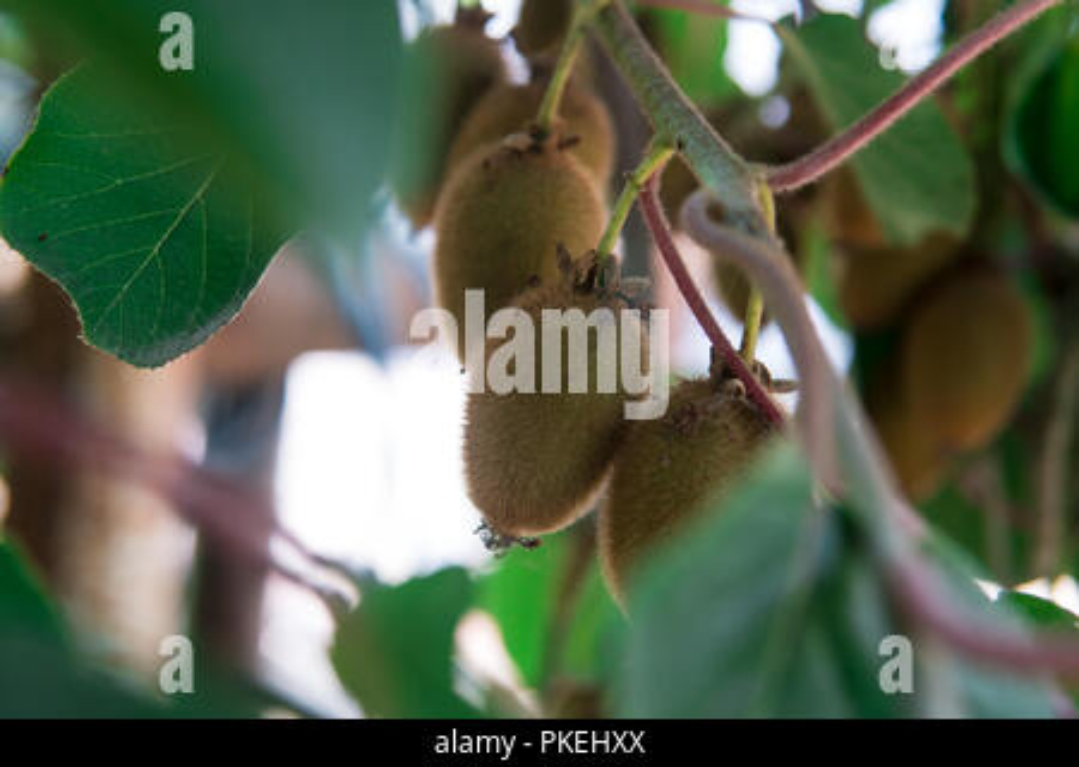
At its longest, the fuzzy brown kiwi at (547, 427) measures roughly 2.6 in.
The fuzzy brown kiwi at (547, 427) and the blurred green leaf at (797, 621) differ in depth, and the closer of them is the blurred green leaf.
